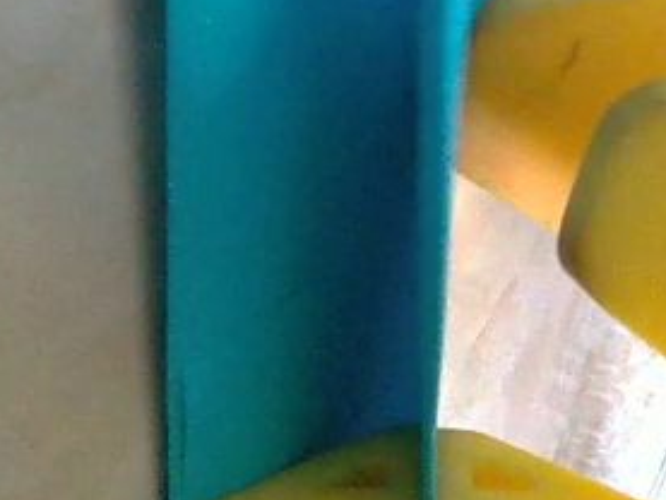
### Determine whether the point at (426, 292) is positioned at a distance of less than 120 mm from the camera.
yes

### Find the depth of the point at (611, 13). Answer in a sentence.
The range from the camera to the point at (611, 13) is 85 mm.

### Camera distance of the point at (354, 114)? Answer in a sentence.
From the viewpoint of this photo, the point at (354, 114) is 69 mm away.

